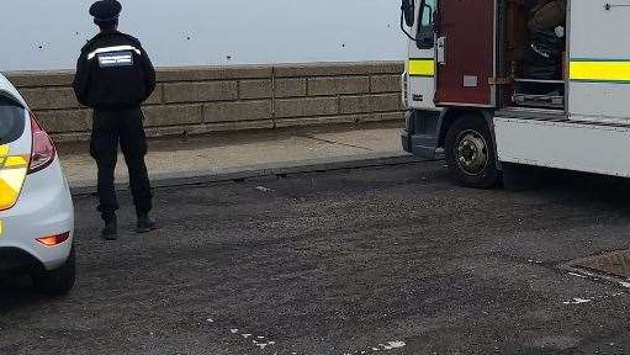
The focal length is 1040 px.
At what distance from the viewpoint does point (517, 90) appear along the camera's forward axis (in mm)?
10226

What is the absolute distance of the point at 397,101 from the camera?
16431mm

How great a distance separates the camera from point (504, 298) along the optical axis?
6.37 metres

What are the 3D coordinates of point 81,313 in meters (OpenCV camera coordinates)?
(-1.38, 0.81, 6.40)

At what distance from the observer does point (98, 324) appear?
6.15 m

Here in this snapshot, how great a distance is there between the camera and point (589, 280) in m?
6.77

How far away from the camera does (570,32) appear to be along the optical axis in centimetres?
909

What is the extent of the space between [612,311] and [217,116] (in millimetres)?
9524

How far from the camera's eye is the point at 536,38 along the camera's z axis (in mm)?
10136

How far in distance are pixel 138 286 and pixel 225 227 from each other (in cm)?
202

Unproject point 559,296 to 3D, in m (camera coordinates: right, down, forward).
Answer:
(1.52, 0.74, 6.39)

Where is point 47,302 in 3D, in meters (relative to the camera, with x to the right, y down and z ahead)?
(-1.65, 0.77, 6.66)

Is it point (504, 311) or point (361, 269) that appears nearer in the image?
point (504, 311)

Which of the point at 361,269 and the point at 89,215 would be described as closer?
the point at 361,269

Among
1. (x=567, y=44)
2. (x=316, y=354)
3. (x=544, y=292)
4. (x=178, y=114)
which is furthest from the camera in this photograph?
(x=178, y=114)

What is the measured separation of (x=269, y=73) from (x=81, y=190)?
4888 millimetres

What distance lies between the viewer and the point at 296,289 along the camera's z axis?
6788 mm

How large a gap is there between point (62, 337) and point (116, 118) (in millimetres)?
2924

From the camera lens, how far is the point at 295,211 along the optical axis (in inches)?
382

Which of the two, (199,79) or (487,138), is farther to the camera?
(199,79)

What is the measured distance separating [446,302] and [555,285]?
0.83 m

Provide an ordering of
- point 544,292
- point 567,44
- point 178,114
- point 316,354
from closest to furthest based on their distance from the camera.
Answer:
1. point 316,354
2. point 544,292
3. point 567,44
4. point 178,114

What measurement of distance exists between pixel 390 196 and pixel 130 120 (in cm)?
295
